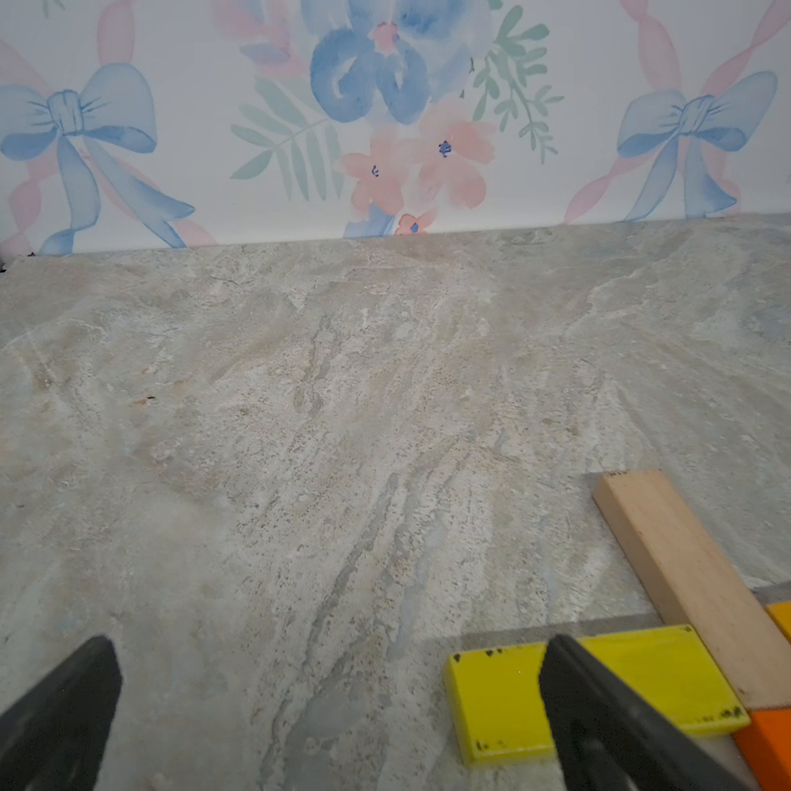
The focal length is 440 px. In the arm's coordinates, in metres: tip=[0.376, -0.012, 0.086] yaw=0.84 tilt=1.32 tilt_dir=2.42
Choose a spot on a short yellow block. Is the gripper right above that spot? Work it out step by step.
Short yellow block: pixel (664, 663)
Going straight down, the gripper lands at: (341, 752)
Gap right in the image ≈ 0.109 m
Gap up in the image ≈ 0.019 m
Image right, in the arm's axes = (cos(yaw), sin(yaw)) = (cos(0.84), sin(0.84)) = (0.667, 0.745)
Image up, in the arm's axes = (-sin(yaw), cos(yaw)) = (-0.745, 0.667)
Move = gap right × image right + gap up × image up = 0.109 × (0.667, 0.745) + 0.019 × (-0.745, 0.667) = (0.059, 0.094) m
Target = tip + move = (0.376, -0.012) + (0.059, 0.094) = (0.435, 0.082) m
Length of the move = √(0.059² + 0.094²) = 0.111 m
Lined up (within 0.02 m)? 0.111 ≥ 0.02, so no
